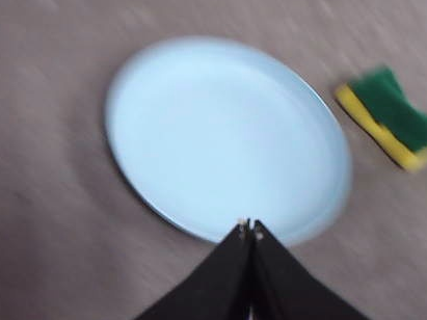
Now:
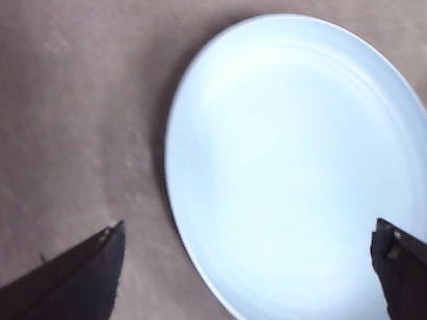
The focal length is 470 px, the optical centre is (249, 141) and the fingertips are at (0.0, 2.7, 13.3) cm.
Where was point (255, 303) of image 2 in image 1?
[192, 222]
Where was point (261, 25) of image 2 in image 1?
[178, 50]
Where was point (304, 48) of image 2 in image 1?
[218, 65]
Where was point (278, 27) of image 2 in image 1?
[193, 51]
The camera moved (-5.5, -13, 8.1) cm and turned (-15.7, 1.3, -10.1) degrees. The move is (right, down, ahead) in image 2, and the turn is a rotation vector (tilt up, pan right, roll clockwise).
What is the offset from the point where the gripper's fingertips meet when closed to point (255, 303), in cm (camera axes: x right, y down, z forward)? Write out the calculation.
Match in image 1: (192, 222)
Lens distortion: small
With the camera's turn undone = (192, 222) rotated by (15.7, -1.3, 10.1) degrees = (180, 81)
Parallax in y = 81 − 303 = -222 px
Pixels from centre = 81 − 141 = -60 px
Depth = (focal length × move down − pixels from centre × move ahead) / parallax = (470 × (-13) − (-60) × 8.1) / (-222) = (-6110 − (-486)) / (-222) = -5624 / (-222) = 25.3 cm
Right of the camera = (x − centre x) × depth / focal length = (255 − 249) × 25.3 / 470 = 0.3 cm
Down from the camera = (y − centre y) × depth / focal length = (303 − 141) × 25.3 / 470 = 8.7 cm
Offset = (right, down, depth) − fingertips = (0.3, 8.7, 25.3) − (0.0, 2.7, 13.3) = (0.3, 6.0, 12.0) cm
Between the fingers? no
